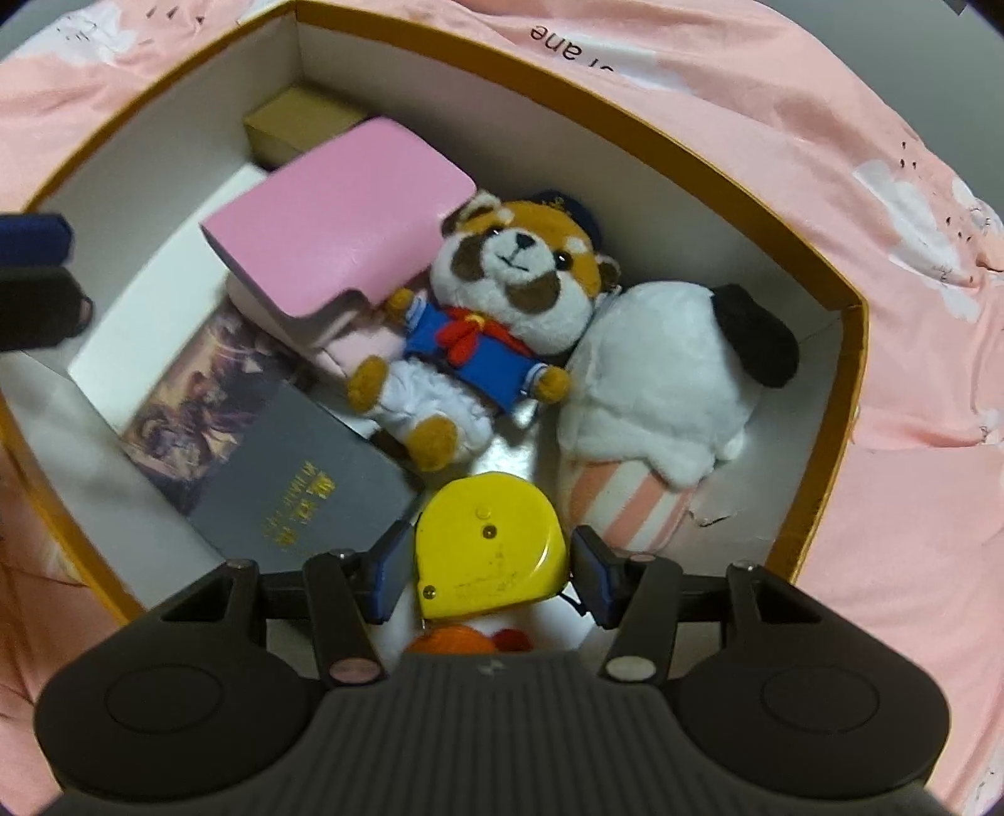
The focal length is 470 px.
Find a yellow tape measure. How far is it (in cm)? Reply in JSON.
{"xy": [490, 547], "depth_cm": 13.4}
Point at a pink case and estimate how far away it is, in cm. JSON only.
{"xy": [339, 239], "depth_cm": 16.4}
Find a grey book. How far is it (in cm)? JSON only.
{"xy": [302, 484], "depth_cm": 17.0}
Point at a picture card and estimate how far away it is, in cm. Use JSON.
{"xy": [195, 390], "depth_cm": 18.3}
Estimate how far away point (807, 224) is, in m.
0.262
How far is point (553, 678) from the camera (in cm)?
5.3
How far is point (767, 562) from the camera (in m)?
0.116
